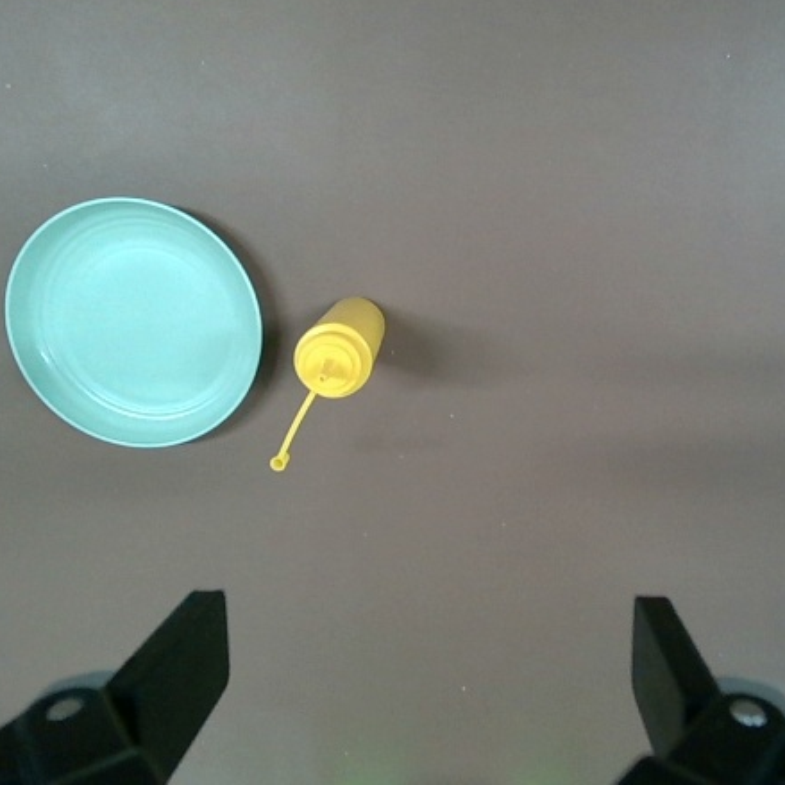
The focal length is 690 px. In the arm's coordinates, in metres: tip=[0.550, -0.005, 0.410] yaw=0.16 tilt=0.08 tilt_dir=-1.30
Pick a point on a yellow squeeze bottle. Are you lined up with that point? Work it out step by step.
Yellow squeeze bottle: at (337, 354)
Where the gripper would land: (459, 333)
Gap right in the picture ~ -0.072 m
Gap up in the picture ~ 0.013 m, ignoring height (the point only appears below the landing spot because of the viewpoint)
Picture right, in the arm's axes = (cos(yaw), sin(yaw)) = (cos(0.16), sin(0.16)) = (0.987, 0.159)
Picture up, in the arm's axes = (-sin(yaw), cos(yaw)) = (-0.159, 0.987)
Move = gap right * picture right + gap up * picture up = -0.072 * (0.987, 0.159) + 0.013 * (-0.159, 0.987) = (-0.073, 0.001) m
Goal = tip + move = (0.550, -0.005) + (-0.073, 0.001) = (0.477, -0.004) m
Distance to move = sqrt((-0.073)**2 + 0.001**2) = 0.073 m
Lined up (within 0.02 m)? 0.073 >= 0.02, so no
